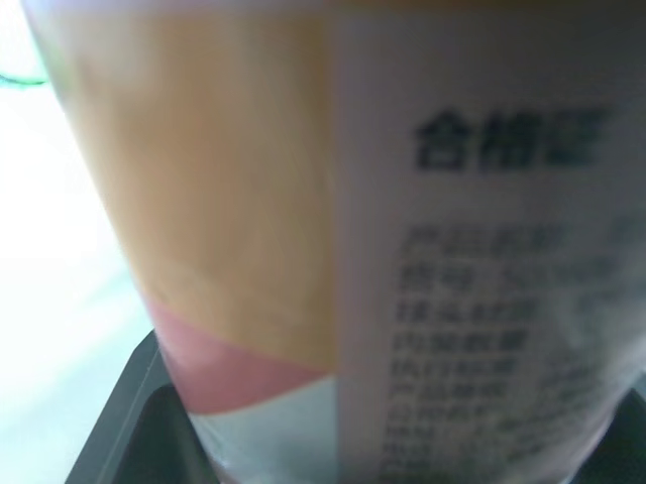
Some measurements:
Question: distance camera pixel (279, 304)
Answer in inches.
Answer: 2.1 inches

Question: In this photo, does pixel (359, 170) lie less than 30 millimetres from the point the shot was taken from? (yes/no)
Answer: no

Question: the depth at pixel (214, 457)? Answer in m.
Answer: 0.072 metres

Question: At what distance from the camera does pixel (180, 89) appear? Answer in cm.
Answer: 4.6 centimetres

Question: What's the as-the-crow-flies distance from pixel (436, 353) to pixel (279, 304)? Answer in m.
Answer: 0.022 metres

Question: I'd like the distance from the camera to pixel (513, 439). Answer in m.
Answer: 0.060 metres

